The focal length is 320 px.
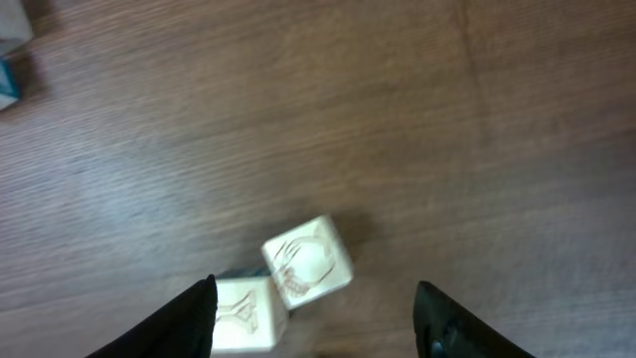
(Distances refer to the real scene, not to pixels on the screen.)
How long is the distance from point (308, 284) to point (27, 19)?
231 mm

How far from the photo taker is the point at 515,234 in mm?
156

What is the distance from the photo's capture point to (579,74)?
0.514ft

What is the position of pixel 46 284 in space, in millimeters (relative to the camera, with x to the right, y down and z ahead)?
(-154, 61, 183)

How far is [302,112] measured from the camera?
0.563 feet

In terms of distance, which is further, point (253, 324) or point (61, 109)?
point (61, 109)

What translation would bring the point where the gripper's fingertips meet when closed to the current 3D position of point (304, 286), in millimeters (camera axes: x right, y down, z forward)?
(-4, 11, 41)

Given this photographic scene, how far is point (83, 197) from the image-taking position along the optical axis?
184 millimetres

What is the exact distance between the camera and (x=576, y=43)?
6.20 inches

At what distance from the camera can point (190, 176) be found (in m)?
0.177

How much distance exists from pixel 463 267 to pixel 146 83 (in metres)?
0.198

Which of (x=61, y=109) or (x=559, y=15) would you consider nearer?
(x=559, y=15)

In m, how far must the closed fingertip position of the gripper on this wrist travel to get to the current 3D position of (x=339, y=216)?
0.074

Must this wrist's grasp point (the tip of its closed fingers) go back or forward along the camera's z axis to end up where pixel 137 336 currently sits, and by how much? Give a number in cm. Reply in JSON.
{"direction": "back", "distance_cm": 3.4}

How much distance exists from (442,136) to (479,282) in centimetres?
7.4

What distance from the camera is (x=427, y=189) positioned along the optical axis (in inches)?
6.36

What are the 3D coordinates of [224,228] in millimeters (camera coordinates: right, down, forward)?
(-49, 27, 173)

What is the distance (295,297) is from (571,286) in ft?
0.429

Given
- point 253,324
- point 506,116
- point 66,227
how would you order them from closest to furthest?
point 253,324 < point 506,116 < point 66,227

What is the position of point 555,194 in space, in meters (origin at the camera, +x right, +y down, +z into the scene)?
(0.116, 0.008, 0.154)

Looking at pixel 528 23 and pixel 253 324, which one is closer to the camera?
pixel 253 324

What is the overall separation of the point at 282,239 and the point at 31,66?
0.192 metres

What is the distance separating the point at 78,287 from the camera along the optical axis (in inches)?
7.11

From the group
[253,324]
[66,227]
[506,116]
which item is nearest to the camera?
[253,324]

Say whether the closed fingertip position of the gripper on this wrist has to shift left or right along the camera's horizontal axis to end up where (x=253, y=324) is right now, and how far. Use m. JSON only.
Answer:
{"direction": "left", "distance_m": 0.026}

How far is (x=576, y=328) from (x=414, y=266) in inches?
3.09

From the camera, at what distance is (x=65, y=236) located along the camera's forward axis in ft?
0.602
